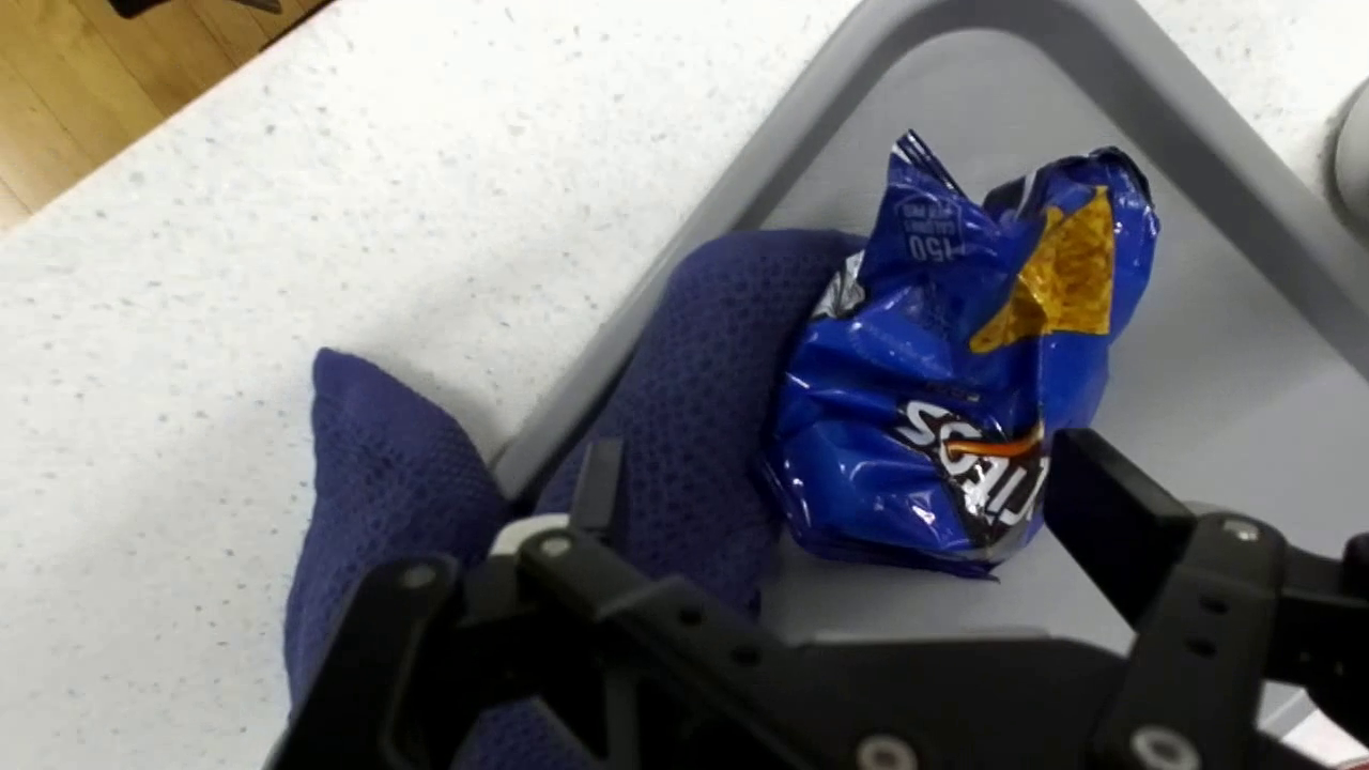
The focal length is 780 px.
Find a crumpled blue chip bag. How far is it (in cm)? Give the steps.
Location: (941, 375)
Opposite edges: (866, 559), (1032, 176)
Size in the image = sqrt((1032 - 866)**2 + (559 - 176)**2) = 417 px
Physical size ~ 11.1 cm
Distance from the camera = focal length * physical size / size in the image = 780 * 11.1 / 417 = 20.8 cm
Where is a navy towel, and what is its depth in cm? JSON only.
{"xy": [695, 397], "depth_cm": 20.6}
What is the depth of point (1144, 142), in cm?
24.1
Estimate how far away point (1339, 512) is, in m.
0.291
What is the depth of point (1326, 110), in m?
0.246
